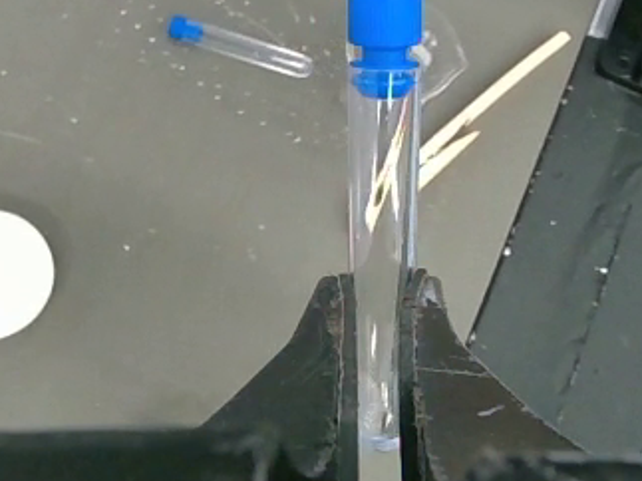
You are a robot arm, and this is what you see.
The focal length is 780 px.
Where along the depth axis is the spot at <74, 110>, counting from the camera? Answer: roughly 44.3 centimetres
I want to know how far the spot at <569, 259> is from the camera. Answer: roughly 44.5 centimetres
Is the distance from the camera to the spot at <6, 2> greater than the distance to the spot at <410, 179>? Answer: yes
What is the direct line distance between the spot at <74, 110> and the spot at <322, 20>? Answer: roughly 15.2 centimetres
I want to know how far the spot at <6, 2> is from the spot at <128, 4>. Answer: roughly 6.8 centimetres
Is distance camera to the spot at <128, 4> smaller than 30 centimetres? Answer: no
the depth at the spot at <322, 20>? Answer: roughly 46.3 centimetres
